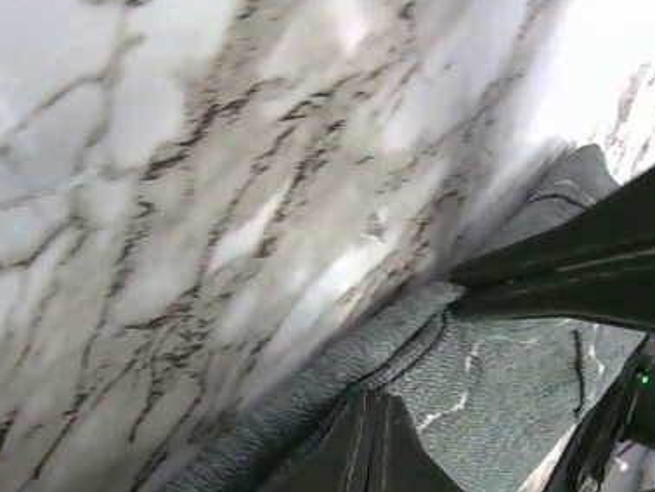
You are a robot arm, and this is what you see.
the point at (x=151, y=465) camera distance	0.114 meters.
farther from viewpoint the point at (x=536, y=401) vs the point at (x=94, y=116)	The point at (x=536, y=401).
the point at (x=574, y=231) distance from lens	0.138 meters.
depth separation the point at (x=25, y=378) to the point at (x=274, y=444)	0.035 meters.
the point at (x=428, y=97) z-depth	0.152 meters.
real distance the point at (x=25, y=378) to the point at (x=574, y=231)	0.104 meters.
